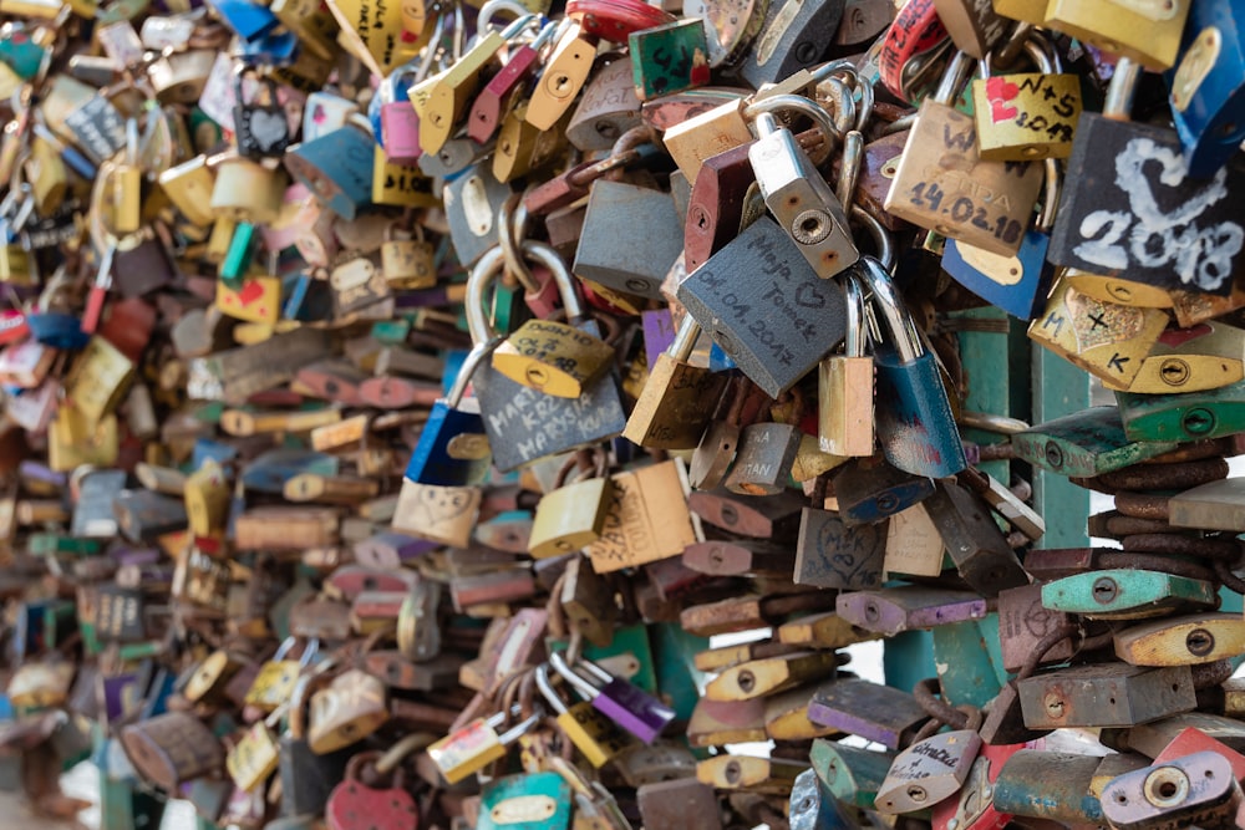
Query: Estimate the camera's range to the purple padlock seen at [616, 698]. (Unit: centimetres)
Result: 85.6
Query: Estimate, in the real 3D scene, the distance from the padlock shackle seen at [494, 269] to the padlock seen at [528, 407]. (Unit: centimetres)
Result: 6.2
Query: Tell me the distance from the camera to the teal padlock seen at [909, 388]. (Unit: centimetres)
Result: 64.6
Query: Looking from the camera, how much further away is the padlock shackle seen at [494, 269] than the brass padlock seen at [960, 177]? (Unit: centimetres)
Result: 20.1
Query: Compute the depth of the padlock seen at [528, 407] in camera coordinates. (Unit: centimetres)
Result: 78.6
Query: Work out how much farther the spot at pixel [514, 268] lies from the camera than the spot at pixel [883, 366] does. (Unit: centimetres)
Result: 14.3
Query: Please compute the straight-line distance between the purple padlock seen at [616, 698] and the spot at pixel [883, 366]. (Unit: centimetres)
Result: 25.6
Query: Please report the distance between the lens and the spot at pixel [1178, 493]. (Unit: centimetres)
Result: 67.1
